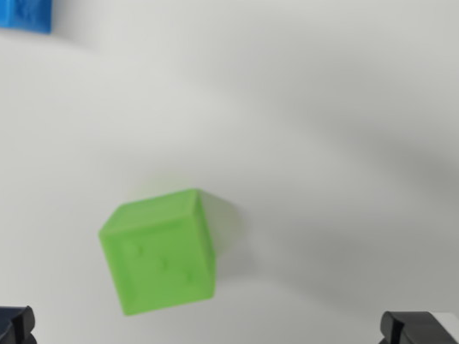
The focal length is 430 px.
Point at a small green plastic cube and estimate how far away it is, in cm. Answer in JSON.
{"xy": [155, 239], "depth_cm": 23.7}
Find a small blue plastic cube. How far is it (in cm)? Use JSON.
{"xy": [24, 14], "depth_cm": 22.1}
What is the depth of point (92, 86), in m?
0.264
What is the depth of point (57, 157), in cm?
27.7
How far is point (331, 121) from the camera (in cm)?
27.0
